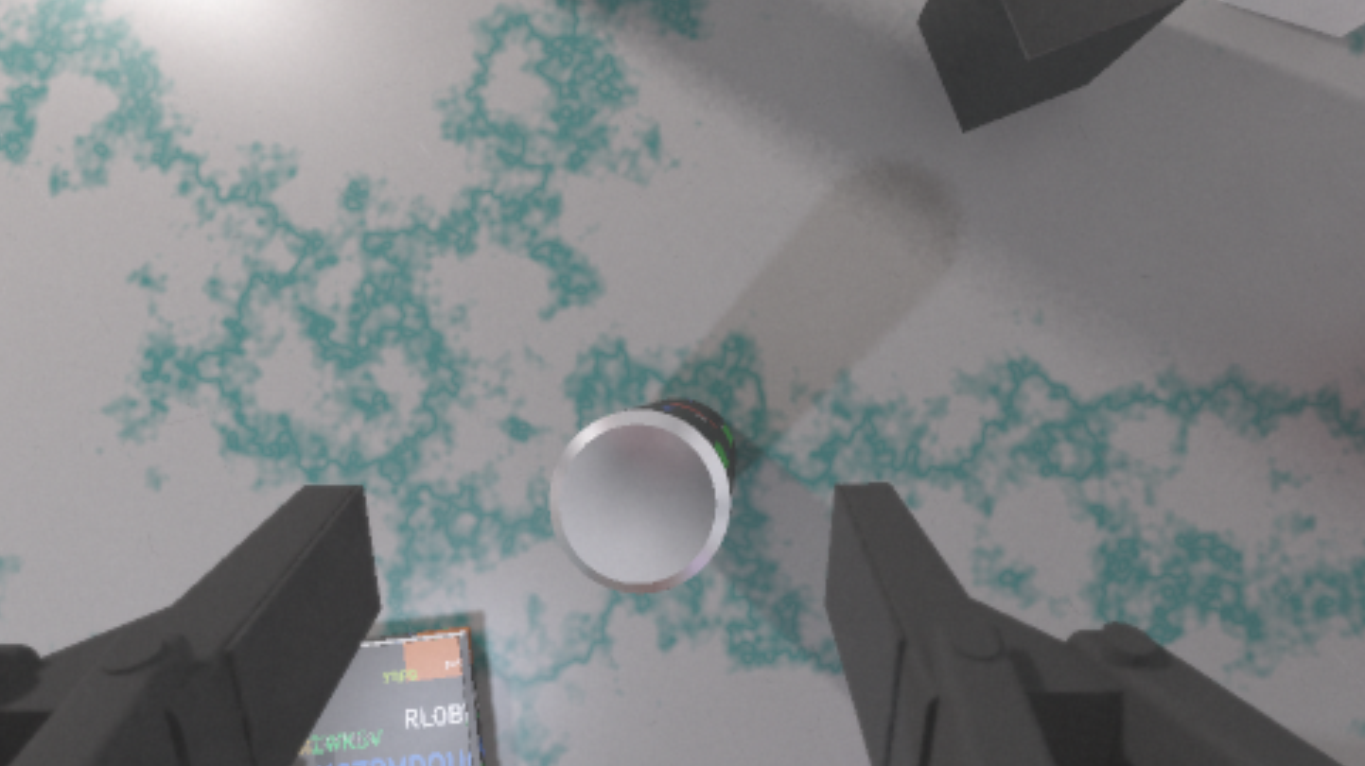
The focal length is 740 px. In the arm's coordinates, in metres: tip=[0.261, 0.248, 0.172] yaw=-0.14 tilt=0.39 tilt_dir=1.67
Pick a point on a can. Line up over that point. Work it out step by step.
Can: at (645, 495)
Spot straight below the gripper: (674, 464)
Error right in the image ≈ -0.008 m
Error up in the image ≈ -0.008 m
Image right, in the arm's axes = (cos(yaw), sin(yaw)) = (cos(-0.14), sin(-0.14)) = (0.990, -0.140)
Image up, in the arm's axes = (-sin(yaw), cos(yaw)) = (0.140, 0.990)
Move = error right * image right + error up * image up = -0.008 * (0.990, -0.140) + (-0.008) * (0.140, 0.990) = (-0.009, -0.007) m
Target = tip + move = (0.261, 0.248) + (-0.009, -0.007) = (0.252, 0.241) m
Length of the move = sqrt((-0.009)^2 + (-0.007)^2) = 0.011 m
Lined up already (within 0.02 m)? 0.011 < 0.02, so yes
